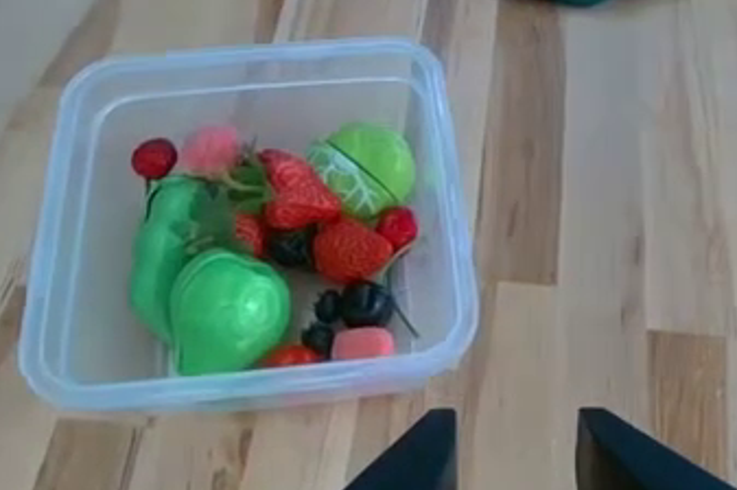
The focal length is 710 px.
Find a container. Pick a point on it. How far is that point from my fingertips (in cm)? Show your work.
Where the fingertips would meet: pixel (521, 439), depth: about 10.9 cm
Container: pixel (278, 88), depth: about 34.6 cm
Forward = object depth - fingertip depth = 34.6 - 10.9 = 23.7 cm
Right of the fingertips: about -9.6 cm
Down from the fingertips: about -13.1 cm
Distance = sqrt(forward^2 + right^2 + down^2) = sqrt(23.7^2 + (-9.6)^2 + (-13.1)^2) = 28.7 cm
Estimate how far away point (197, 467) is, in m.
0.314
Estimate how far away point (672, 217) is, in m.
0.379
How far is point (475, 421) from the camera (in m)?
0.325
